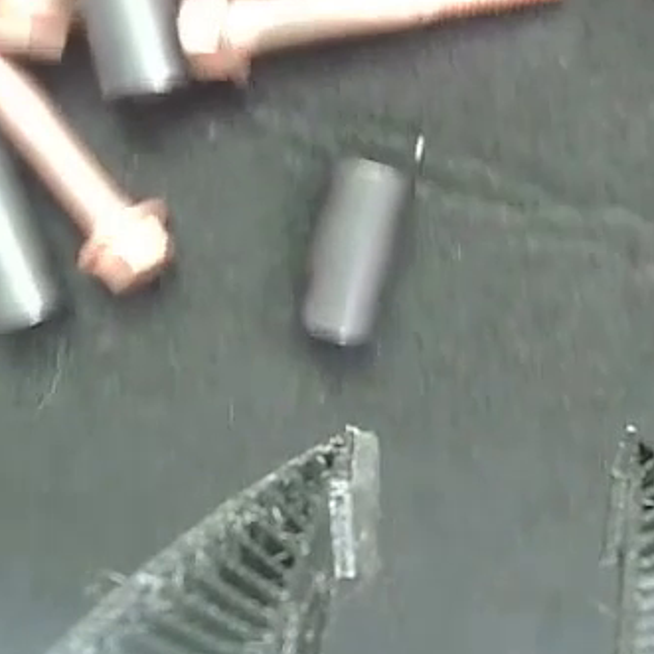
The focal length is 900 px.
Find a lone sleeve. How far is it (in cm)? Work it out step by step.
Location: (354, 247)
Edge pixels: (325, 340), (378, 160)
Span in the image = √((378 - 325)² + (340 - 160)²) = 188 px
Physical span ≈ 4.1 cm
Depth = focal length × physical span / span in the image = 900 × 4.1 / 188 = 19.6 cm
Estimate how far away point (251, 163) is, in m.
0.194
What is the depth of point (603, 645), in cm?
21.5
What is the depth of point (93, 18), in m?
0.177
